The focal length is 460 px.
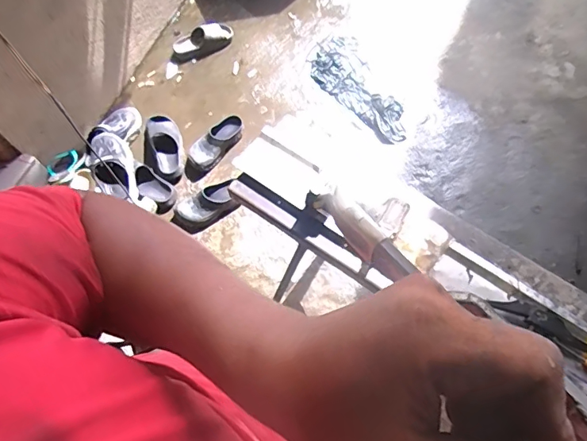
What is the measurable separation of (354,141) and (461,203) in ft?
1.478

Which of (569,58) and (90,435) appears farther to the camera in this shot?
(569,58)

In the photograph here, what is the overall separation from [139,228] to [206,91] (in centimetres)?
163.7

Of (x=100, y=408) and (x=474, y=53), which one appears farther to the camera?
(x=474, y=53)

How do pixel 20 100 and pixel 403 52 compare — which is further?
pixel 403 52

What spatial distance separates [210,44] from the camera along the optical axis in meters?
1.983

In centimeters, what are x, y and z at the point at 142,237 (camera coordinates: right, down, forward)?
(-9.9, 1.1, 30.8)

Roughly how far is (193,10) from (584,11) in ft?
5.784

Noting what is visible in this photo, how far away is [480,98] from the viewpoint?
1.895m

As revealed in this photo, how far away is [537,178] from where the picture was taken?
1723mm

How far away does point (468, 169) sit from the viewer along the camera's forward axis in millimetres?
1748

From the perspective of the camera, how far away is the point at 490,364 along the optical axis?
0.167m

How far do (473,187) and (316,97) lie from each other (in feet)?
2.353

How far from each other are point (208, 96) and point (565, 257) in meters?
1.433

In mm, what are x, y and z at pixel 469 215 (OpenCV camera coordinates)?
(636, -17, 1654)

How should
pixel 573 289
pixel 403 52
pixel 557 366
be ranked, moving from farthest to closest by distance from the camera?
1. pixel 403 52
2. pixel 573 289
3. pixel 557 366

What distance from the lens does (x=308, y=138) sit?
1.247 metres

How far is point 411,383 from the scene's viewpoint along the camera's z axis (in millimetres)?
172

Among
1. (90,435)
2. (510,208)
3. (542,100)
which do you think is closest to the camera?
(90,435)

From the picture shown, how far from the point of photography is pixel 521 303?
100.9 centimetres

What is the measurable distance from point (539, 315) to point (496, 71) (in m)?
1.308

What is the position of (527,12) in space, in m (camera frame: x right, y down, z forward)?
(1.069, -0.947, 2.102)

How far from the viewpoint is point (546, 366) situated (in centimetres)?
16.6
